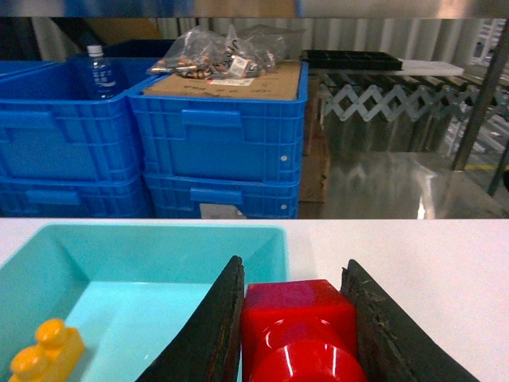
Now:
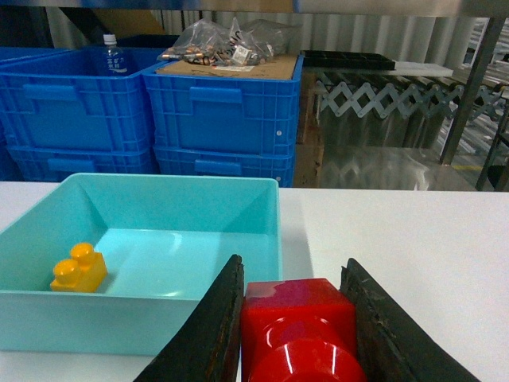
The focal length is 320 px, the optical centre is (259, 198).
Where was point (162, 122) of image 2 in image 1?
[152, 148]
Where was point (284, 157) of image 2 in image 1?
[290, 184]
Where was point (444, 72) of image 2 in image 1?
[454, 70]
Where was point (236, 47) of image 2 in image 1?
[234, 57]
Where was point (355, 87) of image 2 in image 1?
[360, 90]
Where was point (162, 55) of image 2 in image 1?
[152, 68]
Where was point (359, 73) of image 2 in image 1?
[365, 74]
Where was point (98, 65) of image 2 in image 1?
[83, 79]
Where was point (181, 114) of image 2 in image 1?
[173, 138]
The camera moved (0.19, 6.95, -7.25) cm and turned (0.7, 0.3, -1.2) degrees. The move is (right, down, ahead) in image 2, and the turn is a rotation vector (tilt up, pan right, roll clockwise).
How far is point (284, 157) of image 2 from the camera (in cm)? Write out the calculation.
In image 1: (290, 184)
Lens distortion: small
With the camera's turn undone = (290, 184) rotated by (-0.7, -0.3, 1.2) degrees = (289, 189)
Disparity in y = 189 − 157 = 32 px
Pixels from centre = 189 − 198 = -9 px
Depth = (focal length × move down − pixels from centre × move ahead) / disparity = (320 × 6.95 − (-9) × (-7.25)) / 32 = (2224 − 65.25) / 32 = 2158.75 / 32 = 67.5 cm
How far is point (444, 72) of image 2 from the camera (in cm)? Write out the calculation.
In image 1: (454, 70)
Lens distortion: small
With the camera's turn undone = (454, 70) rotated by (-0.7, -0.3, 1.2) degrees = (453, 79)
Disparity in x = 453 − 444 = 9 px, too small to triangulate
Depth by eye ≈ 165.3 cm
